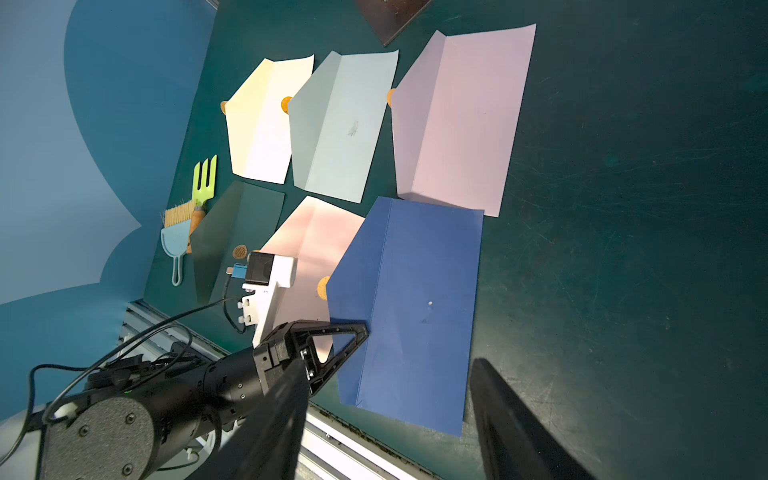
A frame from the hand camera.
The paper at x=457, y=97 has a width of 0.155m.
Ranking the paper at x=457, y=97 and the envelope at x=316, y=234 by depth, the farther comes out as the envelope.
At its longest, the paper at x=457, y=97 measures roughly 0.218m.
